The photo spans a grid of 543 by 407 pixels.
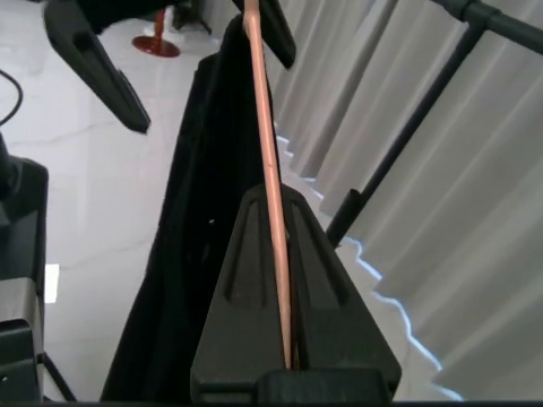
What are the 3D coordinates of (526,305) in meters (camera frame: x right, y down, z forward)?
(0.691, 0.279, 1.047)

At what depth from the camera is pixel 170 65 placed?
2.735 meters

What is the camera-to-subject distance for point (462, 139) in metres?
1.220

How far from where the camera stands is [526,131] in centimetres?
105.9

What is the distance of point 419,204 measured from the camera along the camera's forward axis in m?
1.360

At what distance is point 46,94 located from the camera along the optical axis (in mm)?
1921

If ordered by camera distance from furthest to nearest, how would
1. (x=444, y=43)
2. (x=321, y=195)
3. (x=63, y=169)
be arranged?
(x=321, y=195) > (x=63, y=169) > (x=444, y=43)

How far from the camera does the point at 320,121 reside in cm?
197.0

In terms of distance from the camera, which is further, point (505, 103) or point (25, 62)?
point (25, 62)

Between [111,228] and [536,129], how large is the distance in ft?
4.707

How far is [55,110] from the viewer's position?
1.846 metres

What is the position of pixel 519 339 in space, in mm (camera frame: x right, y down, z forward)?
(691, 381, 1074)

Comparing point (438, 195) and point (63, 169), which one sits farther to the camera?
point (63, 169)

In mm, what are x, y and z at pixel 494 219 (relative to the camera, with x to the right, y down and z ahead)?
(656, 49, 1132)

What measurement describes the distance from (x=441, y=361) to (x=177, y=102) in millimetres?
2001

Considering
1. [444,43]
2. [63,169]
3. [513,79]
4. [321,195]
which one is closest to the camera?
[513,79]

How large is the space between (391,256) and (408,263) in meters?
0.084

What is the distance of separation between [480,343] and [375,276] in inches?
17.49

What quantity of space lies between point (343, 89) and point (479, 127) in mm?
778

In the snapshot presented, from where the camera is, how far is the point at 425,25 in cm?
133.1

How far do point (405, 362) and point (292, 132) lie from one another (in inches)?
53.91

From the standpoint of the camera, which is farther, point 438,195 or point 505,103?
point 438,195

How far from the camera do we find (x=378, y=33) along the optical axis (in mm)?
1589
